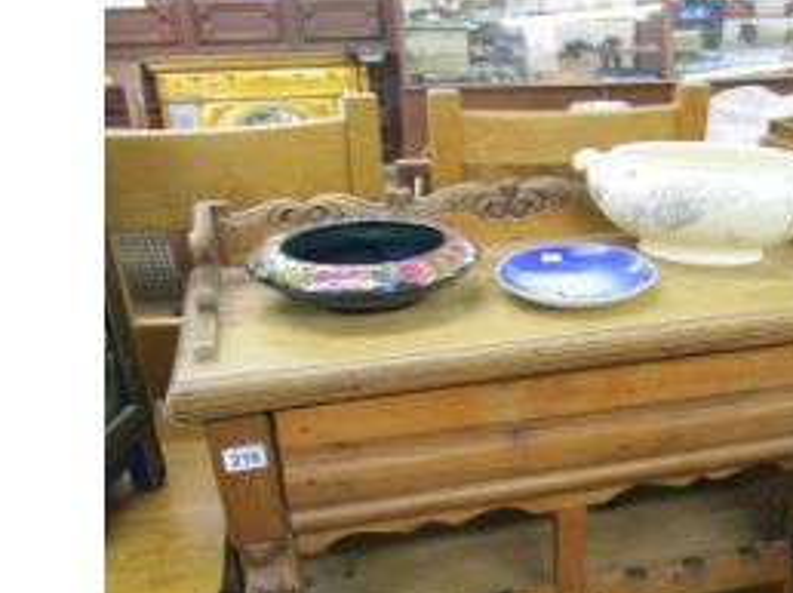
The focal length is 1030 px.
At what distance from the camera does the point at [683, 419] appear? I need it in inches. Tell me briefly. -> Depth: 45.4 inches.
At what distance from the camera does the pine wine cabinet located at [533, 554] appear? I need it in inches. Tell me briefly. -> Depth: 53.6 inches.
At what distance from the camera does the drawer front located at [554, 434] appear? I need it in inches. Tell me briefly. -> Depth: 43.7 inches.
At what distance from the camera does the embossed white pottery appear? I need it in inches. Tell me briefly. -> Depth: 45.2 inches.
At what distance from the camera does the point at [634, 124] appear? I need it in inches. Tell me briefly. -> Depth: 60.7 inches.
